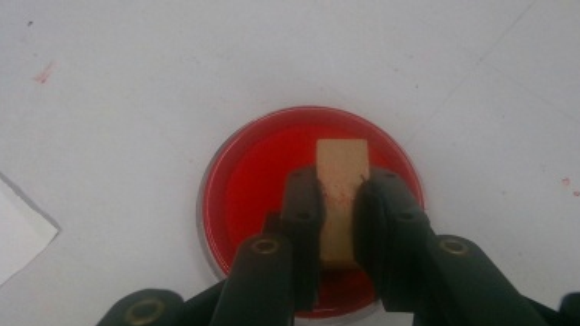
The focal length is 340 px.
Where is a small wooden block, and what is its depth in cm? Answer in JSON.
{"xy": [341, 153], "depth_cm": 9.6}
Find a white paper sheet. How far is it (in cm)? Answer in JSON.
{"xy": [20, 234], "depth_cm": 11.9}
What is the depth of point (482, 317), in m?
0.051
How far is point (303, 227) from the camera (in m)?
0.074
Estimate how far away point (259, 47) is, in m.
0.159
